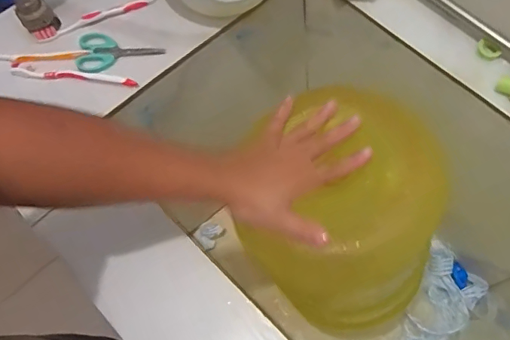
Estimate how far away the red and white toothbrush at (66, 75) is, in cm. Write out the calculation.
Edges: (10, 71), (137, 82)
True size across the line of sight ~ 17.8 cm
Size in the image = sqrt((137 - 10)**2 + (82 - 71)**2) = 127 px
Focal length ~ 450 px
Depth = focal length * true size / size in the image = 450 * 17.8 / 127 = 63.1 cm
